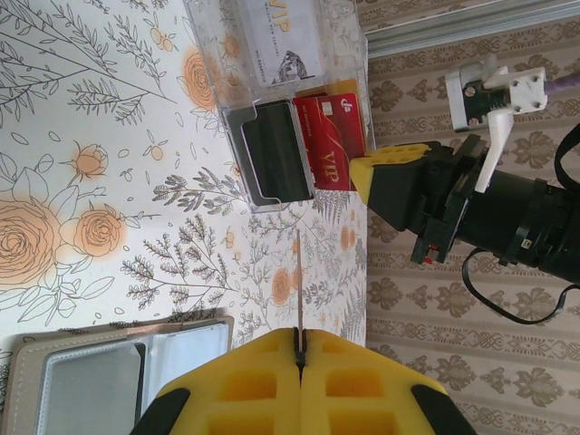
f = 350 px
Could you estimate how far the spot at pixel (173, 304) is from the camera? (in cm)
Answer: 25 cm, roughly.
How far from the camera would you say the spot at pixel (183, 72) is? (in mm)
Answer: Estimated at 254 mm.
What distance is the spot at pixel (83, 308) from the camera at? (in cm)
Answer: The spot at pixel (83, 308) sits about 19 cm away.
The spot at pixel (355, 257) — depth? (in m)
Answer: Around 0.63 m.
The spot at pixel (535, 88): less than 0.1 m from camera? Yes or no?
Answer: no
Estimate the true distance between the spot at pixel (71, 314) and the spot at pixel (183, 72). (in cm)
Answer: 17 cm or so.
